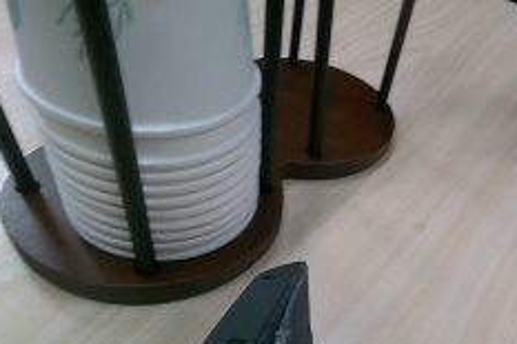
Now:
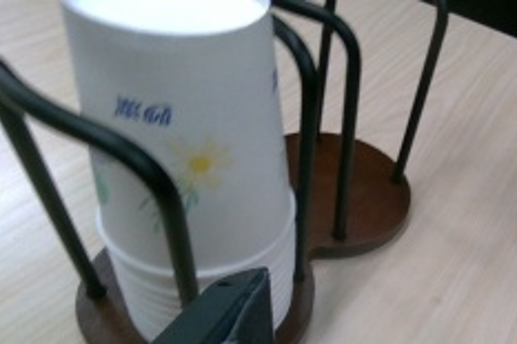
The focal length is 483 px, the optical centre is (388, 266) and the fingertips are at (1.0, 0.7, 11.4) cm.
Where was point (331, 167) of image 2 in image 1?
[306, 89]
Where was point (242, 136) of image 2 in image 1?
out of view
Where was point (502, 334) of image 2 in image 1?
[491, 262]
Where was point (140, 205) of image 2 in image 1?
[56, 21]
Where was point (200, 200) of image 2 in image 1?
[135, 17]
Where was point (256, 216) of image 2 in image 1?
[205, 64]
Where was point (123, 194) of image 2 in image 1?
[35, 8]
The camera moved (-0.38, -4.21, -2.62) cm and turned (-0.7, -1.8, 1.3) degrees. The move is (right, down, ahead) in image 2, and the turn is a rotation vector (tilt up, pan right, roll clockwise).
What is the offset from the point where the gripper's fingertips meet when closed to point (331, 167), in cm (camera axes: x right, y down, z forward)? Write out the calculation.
Same point in image 1: (306, 89)
Lens distortion: small
Corrected for the turn = (306, 89) rotated by (0.7, 1.8, -1.3) degrees = (317, 85)
Disparity in y = 85 - 167 = -82 px
Pixels from centre = 85 - 266 = -181 px
Depth = (focal length * move down - pixels from centre * move ahead) / disparity = (483 * (-4.21) - (-181) * (-2.62)) / (-82) = (-2033.43 - 474.22) / (-82) = -2507.65 / (-82) = 30.6 cm
Right of the camera = (x - centre x) * depth / focal length = (331 - 388) * 30.6 / 483 = -3.6 cm
Down from the camera = (y - centre y) * depth / focal length = (167 - 266) * 30.6 / 483 = -6.3 cm
Offset = (right, down, depth) - fingertips = (-3.6, -6.3, 30.6) - (1.0, 0.7, 11.4) = (-4.6, -7.0, 19.2) cm
Would the fingertips close on that exact spot? no
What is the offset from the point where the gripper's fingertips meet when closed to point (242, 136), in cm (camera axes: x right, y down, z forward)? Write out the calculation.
Same point in image 1: out of view, so can't triangulate
Estimated depth ~ 14.4 cm
Right of the camera = (x - centre x) * depth / focal length = (242 - 388) * 14.4 / 483 = -4.4 cm
Down from the camera = (y - centre y) * depth / focal length = (136 - 266) * 14.4 / 483 = -3.9 cm
Offset = (right, down, depth) - fingertips = (-4.4, -3.9, 14.4) - (1.0, 0.7, 11.4) = (-5.4, -4.6, 3.0) cm
Would the fingertips close on that exact spot? no
